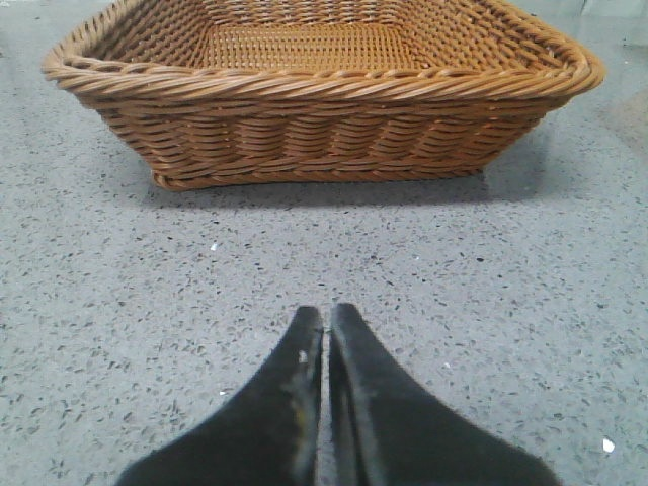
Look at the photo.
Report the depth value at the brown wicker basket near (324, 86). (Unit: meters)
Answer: 0.196
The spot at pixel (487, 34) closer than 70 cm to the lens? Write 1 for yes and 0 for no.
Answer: 1
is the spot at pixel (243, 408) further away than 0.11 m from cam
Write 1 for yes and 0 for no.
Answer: 0
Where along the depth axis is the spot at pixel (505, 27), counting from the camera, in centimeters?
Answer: 29.9
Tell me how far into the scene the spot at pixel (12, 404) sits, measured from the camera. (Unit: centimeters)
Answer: 15.2
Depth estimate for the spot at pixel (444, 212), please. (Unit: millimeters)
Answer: 244
